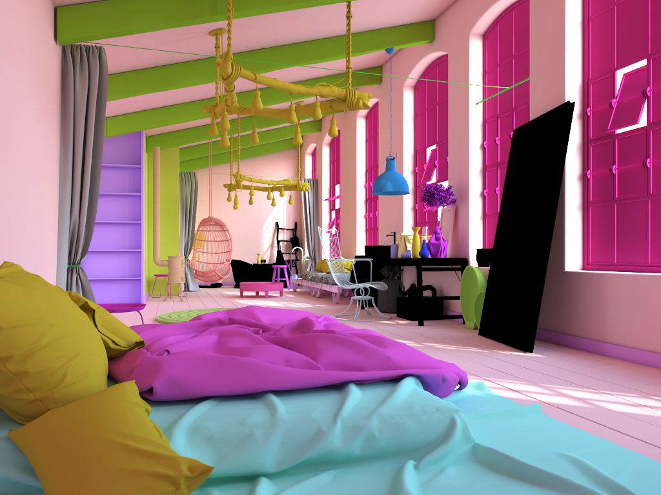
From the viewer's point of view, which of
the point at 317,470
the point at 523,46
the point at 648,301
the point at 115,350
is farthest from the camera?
the point at 523,46

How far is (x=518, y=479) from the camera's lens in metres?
2.17

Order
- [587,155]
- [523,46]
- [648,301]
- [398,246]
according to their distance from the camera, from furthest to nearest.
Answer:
1. [398,246]
2. [523,46]
3. [587,155]
4. [648,301]

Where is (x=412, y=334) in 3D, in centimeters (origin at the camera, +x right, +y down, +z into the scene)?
(88, 86, 615)

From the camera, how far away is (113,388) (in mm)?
2106

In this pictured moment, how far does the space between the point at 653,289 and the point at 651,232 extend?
56 centimetres

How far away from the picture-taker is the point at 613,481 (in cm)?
209

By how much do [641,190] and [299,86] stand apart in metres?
3.13

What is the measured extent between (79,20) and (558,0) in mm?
4354

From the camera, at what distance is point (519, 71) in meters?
6.40

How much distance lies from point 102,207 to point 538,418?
8.44m

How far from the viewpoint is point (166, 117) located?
8.92 m

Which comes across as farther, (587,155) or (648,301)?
(587,155)

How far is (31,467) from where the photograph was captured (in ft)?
6.49

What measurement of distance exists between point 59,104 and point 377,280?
5.41m

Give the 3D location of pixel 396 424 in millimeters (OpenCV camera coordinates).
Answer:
(270, 704, 2362)

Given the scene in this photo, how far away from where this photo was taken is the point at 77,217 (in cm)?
508

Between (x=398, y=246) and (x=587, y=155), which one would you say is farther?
(x=398, y=246)

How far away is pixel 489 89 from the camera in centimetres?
701

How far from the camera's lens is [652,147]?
4.65 meters

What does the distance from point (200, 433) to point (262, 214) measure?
13635 mm

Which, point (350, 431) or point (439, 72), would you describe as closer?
point (350, 431)

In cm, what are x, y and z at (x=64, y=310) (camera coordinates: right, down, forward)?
(-110, 24, 236)
